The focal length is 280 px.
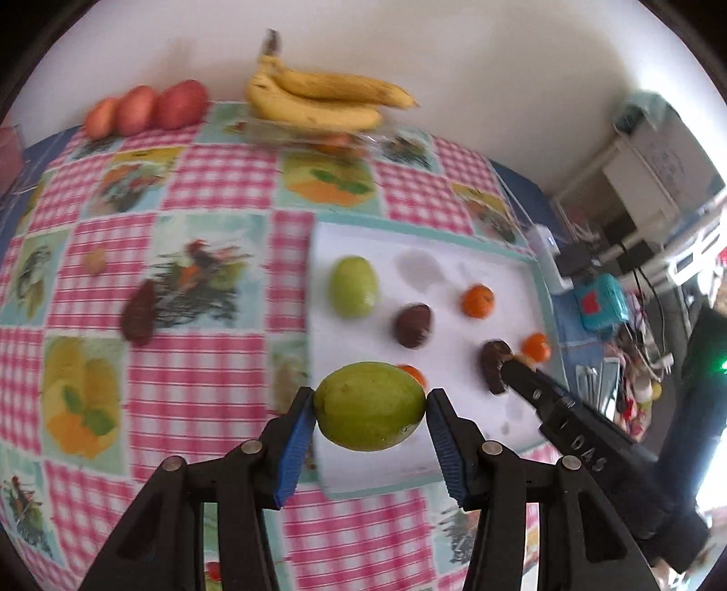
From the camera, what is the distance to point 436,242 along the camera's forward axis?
0.289 m

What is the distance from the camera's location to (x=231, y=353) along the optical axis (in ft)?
0.655

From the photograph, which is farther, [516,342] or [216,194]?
[516,342]

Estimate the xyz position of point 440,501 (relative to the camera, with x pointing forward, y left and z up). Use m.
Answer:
(0.211, -0.067, -0.166)

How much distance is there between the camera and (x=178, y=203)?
0.217 m

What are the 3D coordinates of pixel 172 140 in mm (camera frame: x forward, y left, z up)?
(243, 259, 238)

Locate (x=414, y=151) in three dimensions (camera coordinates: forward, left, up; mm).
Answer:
(378, -72, 265)

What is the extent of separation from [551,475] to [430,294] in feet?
0.745

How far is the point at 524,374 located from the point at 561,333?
274mm

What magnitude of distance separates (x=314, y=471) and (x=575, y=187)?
758 mm

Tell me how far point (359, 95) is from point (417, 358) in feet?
1.026

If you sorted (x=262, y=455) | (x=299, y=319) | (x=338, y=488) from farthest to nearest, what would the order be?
(x=299, y=319) > (x=338, y=488) > (x=262, y=455)

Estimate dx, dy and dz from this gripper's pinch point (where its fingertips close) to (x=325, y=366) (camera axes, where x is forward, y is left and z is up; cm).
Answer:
(8.8, 3.4, -0.2)

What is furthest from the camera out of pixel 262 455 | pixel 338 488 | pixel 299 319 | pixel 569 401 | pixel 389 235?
pixel 389 235

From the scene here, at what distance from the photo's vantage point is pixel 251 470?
0.064 m

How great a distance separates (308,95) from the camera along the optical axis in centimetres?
24.8

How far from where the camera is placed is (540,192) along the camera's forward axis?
52.1 cm

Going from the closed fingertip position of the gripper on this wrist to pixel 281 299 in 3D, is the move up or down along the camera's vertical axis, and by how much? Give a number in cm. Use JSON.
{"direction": "up", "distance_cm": 5.2}

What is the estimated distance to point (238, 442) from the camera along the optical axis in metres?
0.178

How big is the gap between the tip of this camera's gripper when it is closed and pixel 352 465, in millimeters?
107

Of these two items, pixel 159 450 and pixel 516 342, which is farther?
pixel 516 342

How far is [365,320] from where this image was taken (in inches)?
9.56

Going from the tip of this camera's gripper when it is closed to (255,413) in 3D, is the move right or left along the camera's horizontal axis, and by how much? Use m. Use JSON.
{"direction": "left", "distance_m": 0.085}

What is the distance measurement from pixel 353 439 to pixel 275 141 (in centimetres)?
31.5

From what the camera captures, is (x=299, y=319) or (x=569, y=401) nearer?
(x=569, y=401)

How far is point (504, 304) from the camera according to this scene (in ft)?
1.023

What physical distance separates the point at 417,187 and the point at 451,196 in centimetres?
5.9
